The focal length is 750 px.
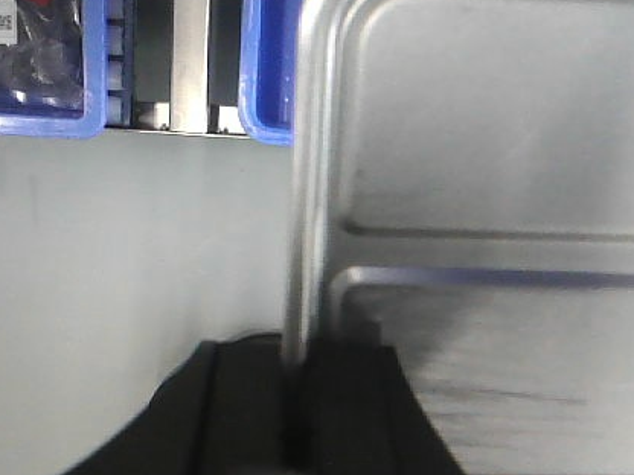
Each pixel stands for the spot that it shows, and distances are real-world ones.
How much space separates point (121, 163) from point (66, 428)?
0.380 meters

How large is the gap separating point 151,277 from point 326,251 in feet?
3.094

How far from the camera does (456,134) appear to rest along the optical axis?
0.124 meters

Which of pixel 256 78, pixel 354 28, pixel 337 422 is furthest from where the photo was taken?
pixel 256 78

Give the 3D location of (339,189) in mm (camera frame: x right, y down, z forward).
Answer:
(4, -8, 125)

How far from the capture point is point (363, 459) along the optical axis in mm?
86

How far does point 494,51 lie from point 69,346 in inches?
36.86

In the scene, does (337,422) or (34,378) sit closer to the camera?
(337,422)

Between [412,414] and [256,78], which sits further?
[256,78]

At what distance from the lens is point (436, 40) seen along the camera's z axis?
121mm

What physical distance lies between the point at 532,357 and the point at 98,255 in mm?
893

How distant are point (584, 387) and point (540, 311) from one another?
1.7 cm

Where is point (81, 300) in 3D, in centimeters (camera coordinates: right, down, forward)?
(-30.3, 8.2, 96.1)

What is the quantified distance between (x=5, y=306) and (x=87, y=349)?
0.394 feet

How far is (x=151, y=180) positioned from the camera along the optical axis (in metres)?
1.075

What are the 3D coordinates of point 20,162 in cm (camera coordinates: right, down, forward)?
(-39.3, -10.0, 98.7)

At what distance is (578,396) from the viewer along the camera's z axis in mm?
140

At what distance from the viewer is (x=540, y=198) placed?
0.424 ft

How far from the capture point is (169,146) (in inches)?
43.23

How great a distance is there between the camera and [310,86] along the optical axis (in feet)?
0.381

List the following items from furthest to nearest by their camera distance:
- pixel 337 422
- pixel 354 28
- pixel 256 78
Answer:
pixel 256 78, pixel 354 28, pixel 337 422

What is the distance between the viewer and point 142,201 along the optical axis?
41.48 inches

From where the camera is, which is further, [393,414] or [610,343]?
[610,343]
